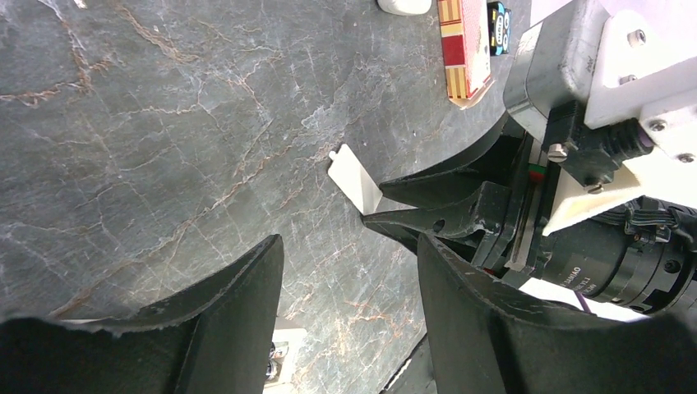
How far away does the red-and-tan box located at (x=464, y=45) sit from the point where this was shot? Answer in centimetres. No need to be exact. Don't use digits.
thirty-one centimetres

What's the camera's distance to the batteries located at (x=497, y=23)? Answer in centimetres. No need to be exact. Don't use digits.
thirty-eight centimetres

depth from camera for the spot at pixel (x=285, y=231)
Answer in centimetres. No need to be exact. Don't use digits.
twenty centimetres

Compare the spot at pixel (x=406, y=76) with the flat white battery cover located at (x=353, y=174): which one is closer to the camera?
the flat white battery cover located at (x=353, y=174)

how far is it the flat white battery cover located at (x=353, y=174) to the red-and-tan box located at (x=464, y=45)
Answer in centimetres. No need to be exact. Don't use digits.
seventeen centimetres

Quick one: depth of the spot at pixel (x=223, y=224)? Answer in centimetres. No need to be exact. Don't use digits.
seventeen centimetres

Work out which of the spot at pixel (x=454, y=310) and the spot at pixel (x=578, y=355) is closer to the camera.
the spot at pixel (x=578, y=355)

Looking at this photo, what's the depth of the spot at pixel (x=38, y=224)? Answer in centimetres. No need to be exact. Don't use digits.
eleven centimetres

